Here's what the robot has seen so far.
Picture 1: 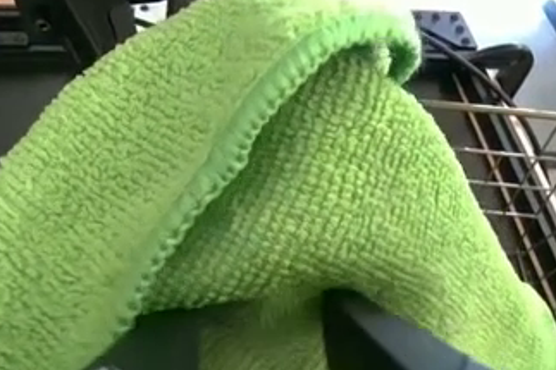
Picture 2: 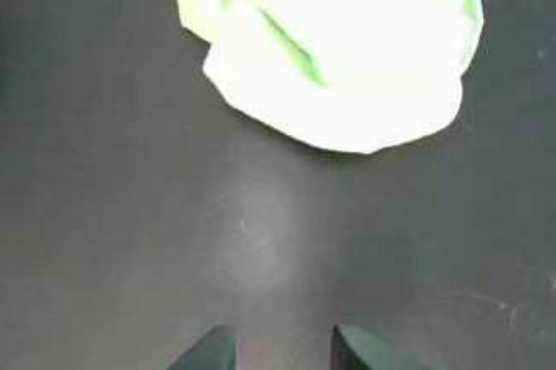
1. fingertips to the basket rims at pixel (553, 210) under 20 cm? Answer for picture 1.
No.
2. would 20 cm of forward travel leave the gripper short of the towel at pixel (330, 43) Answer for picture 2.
No.
